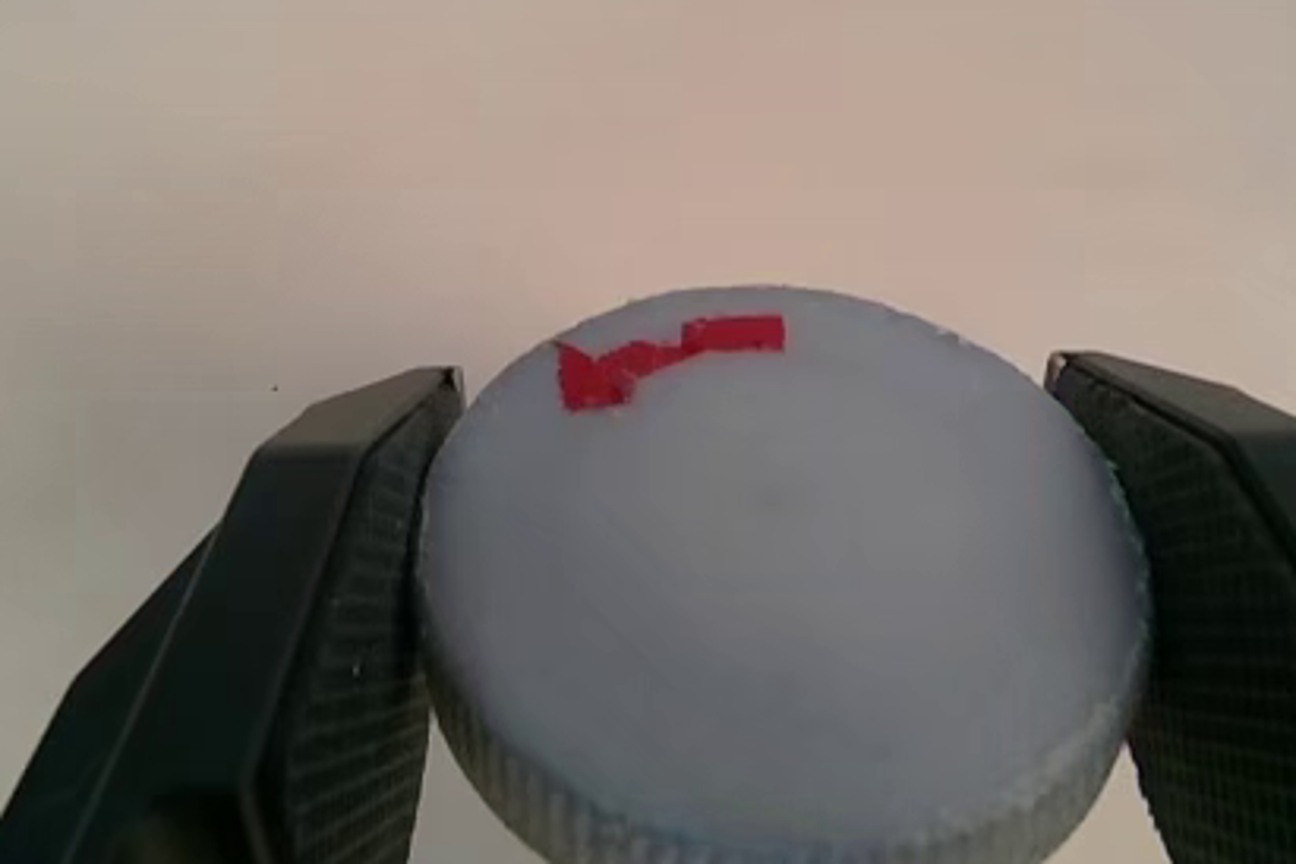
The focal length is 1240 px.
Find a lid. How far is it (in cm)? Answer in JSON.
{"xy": [780, 597], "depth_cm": 7.4}
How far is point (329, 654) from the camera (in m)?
0.065
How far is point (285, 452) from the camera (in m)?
0.077
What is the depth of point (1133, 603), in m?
0.078
